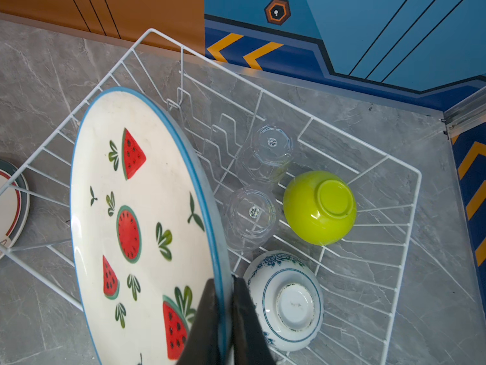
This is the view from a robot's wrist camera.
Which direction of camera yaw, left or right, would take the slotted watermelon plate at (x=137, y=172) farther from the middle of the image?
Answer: Right
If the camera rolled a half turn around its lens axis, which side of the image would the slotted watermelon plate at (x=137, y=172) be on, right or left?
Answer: Right
